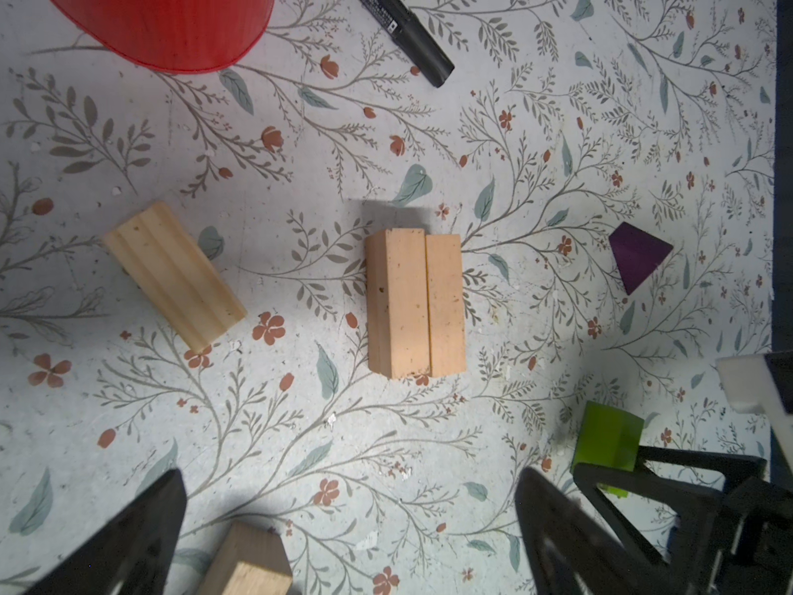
If a box is put right beside the purple block at <640, 256> on its right-hand side in the picture, is it horizontally closer to the grooved block at <175, 275> than the purple block at <640, 256> is? no
If the box drawn around the purple block at <640, 256> is expanded until it covers the grooved block at <175, 275> too, which vertical edge of the box stays where it was, the right or left one? right
If a spotlight crossed the photo starting at the left edge, would it light the pale block at <247, 562> after or before lighting the centre? before
Compared with the pale block at <247, 562>, does the purple block at <640, 256> have more room between it and the photo's top edge? no
